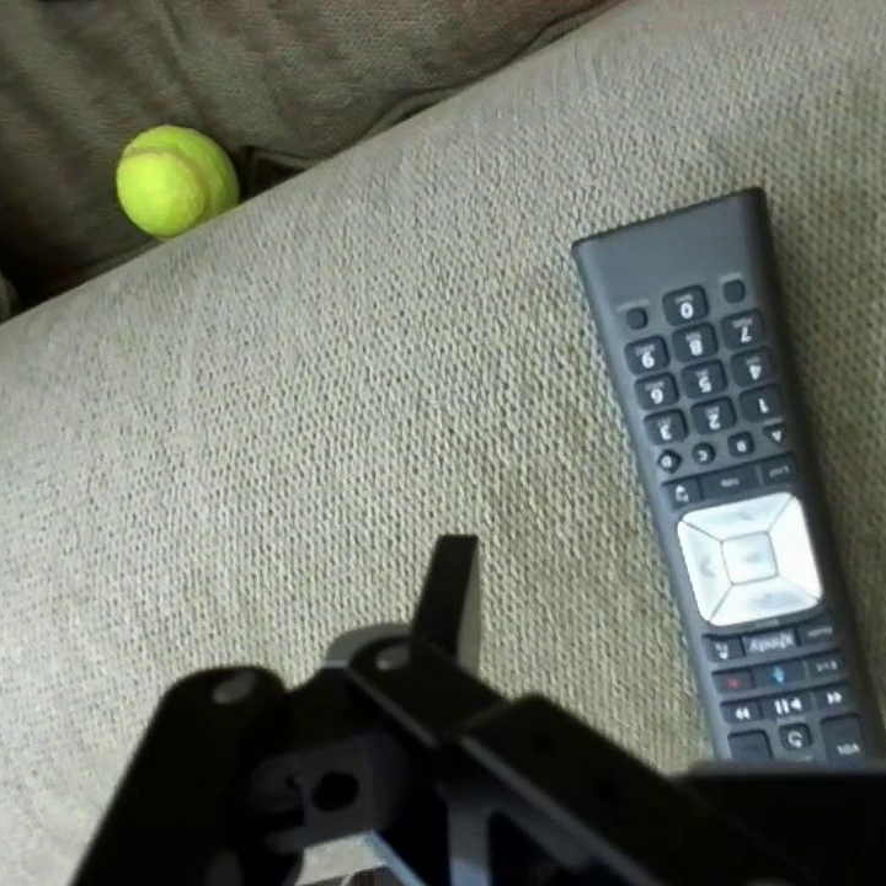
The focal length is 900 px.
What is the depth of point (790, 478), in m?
0.23
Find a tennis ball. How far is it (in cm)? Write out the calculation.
Pixel: (176, 181)
Opposite edges: (120, 204), (224, 151)
Size in the image = √((224 − 120)² + (204 − 151)²) = 117 px
Physical size ≈ 6.2 cm
Distance from the camera = focal length × physical size ÷ size in the image = 900 × 6.2 ÷ 117 = 47.7 cm
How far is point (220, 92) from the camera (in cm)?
48.7
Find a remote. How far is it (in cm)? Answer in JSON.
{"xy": [716, 383], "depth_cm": 22.7}
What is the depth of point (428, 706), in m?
0.10
